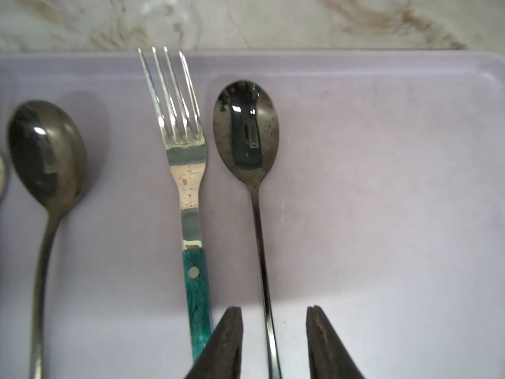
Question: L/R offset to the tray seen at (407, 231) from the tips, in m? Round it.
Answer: About 0.09 m to the right.

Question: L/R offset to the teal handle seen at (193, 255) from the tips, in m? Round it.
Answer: About 0.05 m to the left.

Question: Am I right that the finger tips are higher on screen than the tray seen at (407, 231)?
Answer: No.

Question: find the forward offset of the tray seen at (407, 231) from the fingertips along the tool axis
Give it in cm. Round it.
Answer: Around 5 cm to go.

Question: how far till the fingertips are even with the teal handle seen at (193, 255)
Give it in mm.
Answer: Looks like 32 mm.

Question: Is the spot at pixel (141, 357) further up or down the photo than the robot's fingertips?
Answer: In the photo, the spot at pixel (141, 357) appears further down.

